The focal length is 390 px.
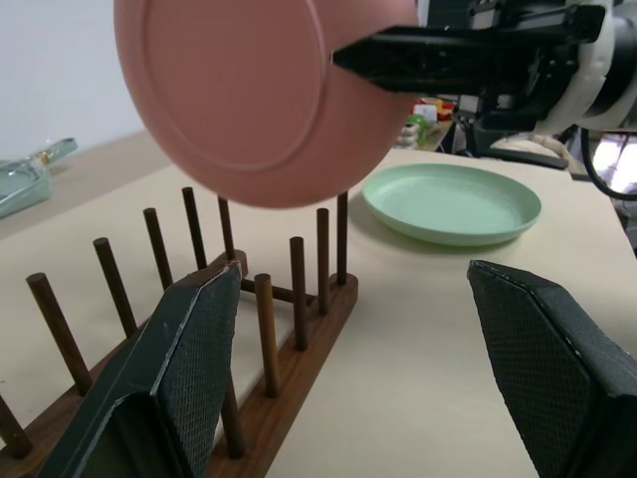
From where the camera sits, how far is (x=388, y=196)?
1.600 ft

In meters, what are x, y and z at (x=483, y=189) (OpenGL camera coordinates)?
(0.210, 0.064, -0.501)

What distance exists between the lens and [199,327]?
0.244 ft

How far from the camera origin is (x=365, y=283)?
33.0cm

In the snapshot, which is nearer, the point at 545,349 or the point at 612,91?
the point at 545,349

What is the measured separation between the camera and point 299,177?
0.23 metres

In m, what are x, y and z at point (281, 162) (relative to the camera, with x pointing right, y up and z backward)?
(-0.021, 0.044, -0.223)

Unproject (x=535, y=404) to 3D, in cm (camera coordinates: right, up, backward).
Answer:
(4.1, -3.1, -7.3)

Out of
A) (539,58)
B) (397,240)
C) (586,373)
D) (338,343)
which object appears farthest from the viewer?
(397,240)

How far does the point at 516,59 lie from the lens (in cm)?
18.3

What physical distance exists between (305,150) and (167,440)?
175 millimetres

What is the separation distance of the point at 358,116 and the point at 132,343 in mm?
165

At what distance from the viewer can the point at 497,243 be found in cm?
39.0

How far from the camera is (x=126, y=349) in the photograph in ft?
0.21

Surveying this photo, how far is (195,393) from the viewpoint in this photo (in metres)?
0.07

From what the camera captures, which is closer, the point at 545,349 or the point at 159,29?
the point at 545,349

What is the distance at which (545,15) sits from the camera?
181 mm

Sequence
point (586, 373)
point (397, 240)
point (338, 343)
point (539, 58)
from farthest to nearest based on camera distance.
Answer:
1. point (397, 240)
2. point (338, 343)
3. point (539, 58)
4. point (586, 373)

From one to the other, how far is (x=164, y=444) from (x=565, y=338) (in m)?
0.07

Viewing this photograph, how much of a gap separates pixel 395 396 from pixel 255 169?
0.16m

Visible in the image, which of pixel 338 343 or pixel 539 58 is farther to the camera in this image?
pixel 338 343

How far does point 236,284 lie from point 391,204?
0.39 meters

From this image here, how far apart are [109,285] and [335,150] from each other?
0.15 metres
